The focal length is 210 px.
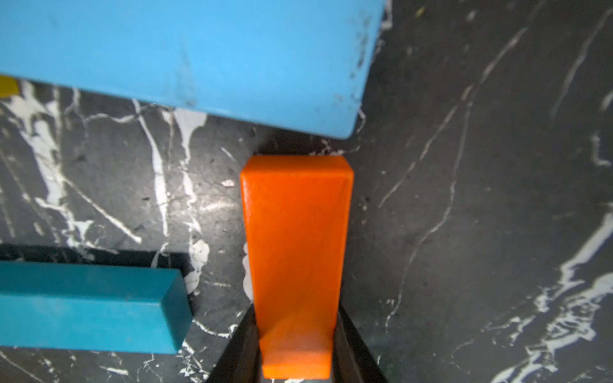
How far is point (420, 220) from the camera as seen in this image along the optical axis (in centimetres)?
7.3

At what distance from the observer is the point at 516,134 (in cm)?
6.1

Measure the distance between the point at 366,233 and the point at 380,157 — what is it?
0.03 metres

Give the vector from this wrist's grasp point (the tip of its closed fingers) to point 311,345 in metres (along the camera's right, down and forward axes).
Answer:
(0.004, 0.002, -0.015)

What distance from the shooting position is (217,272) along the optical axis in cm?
8.5

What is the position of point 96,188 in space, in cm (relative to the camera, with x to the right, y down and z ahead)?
(-6.6, -0.2, 7.0)

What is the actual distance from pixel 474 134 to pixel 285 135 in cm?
5.4

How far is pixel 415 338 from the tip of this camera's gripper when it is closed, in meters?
0.06

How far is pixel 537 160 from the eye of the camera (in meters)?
0.07

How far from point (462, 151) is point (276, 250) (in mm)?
61

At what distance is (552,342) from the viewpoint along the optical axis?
10.0 centimetres

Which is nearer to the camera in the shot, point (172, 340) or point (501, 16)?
point (501, 16)

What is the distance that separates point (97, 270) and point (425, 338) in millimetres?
142

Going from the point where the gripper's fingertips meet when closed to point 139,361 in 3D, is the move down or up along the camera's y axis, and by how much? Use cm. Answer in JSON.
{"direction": "down", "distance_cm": 3.1}

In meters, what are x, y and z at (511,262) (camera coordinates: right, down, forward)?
(0.081, 0.024, 0.081)

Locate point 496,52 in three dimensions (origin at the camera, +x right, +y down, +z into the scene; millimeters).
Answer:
(49, -33, 53)

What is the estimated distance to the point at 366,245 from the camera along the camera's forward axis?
78 millimetres

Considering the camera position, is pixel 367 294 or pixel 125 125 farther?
pixel 367 294

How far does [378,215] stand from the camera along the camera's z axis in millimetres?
73

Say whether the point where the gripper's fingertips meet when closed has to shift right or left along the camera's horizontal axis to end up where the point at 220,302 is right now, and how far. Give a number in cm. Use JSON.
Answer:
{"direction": "left", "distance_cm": 3.4}

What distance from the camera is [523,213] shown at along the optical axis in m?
0.07

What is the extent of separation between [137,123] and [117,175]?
1.9 cm

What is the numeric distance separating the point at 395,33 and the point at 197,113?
0.179 ft

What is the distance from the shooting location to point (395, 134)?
0.06 meters

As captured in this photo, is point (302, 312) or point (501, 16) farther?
point (302, 312)
